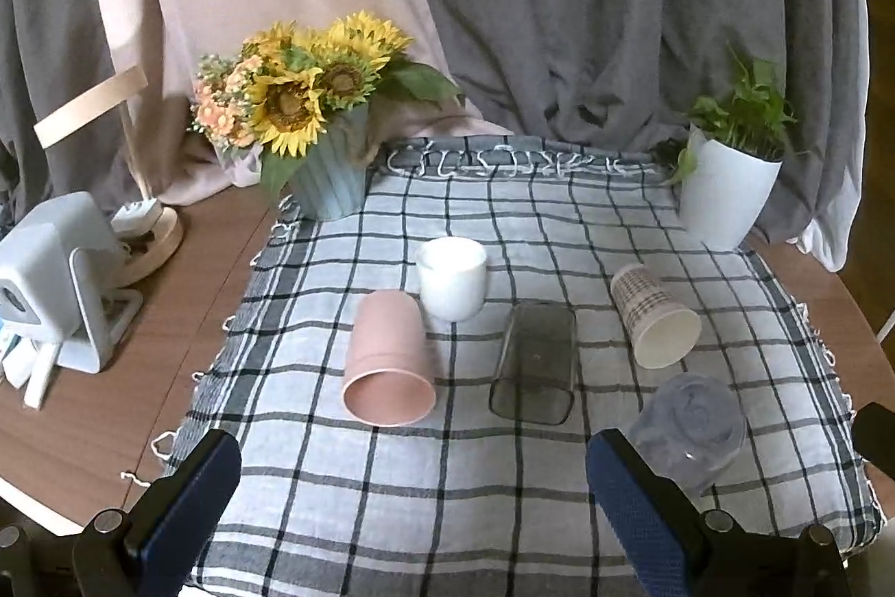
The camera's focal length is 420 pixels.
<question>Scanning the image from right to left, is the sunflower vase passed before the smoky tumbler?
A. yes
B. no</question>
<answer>B</answer>
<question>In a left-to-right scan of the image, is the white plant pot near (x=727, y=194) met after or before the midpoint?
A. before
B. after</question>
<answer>B</answer>
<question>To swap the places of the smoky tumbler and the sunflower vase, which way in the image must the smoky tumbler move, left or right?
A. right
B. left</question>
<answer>B</answer>
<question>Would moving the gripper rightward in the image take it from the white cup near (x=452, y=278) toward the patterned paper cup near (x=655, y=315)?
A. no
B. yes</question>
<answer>B</answer>
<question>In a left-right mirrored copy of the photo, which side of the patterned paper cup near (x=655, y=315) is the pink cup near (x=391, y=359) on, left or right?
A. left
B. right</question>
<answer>B</answer>
